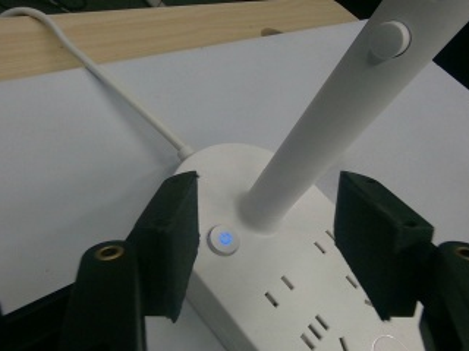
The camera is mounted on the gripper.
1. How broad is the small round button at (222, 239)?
roughly 16 mm
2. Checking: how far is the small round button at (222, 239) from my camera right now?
roughly 155 mm
